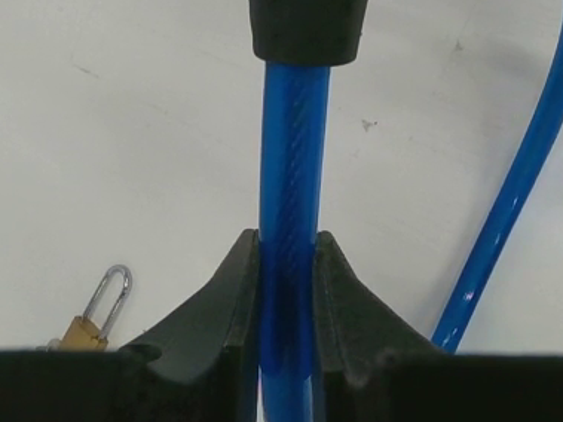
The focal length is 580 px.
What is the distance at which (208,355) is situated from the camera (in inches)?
2.92

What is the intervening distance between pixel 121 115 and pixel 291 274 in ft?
1.06

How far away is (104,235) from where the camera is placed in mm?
403

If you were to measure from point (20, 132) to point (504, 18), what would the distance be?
0.38 m

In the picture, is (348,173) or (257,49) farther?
(348,173)

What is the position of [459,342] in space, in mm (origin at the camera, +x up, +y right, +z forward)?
(-60, 82, 268)

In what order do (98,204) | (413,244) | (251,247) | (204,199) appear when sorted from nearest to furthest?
(251,247)
(413,244)
(204,199)
(98,204)

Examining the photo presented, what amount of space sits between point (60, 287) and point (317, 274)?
0.35 m

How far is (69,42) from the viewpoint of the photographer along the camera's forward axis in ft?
1.48

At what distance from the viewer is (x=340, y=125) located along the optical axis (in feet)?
1.03

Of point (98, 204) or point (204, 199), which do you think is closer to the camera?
point (204, 199)

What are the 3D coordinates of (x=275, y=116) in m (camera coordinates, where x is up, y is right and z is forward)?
(0.017, -0.001, 0.105)

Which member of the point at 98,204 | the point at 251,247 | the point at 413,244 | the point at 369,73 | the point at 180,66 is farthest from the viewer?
the point at 98,204

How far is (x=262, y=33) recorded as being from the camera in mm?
98

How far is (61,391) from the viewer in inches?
1.34

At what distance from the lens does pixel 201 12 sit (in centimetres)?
37.8

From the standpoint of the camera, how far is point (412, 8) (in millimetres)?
297

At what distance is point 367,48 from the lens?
1.012 feet

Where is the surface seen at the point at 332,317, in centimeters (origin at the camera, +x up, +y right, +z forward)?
(-1.6, 0.8, 9.1)

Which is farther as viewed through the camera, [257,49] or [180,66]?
[180,66]

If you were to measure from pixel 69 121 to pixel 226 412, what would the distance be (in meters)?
0.42

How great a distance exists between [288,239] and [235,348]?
0.04 m

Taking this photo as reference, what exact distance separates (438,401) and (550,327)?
0.795ft
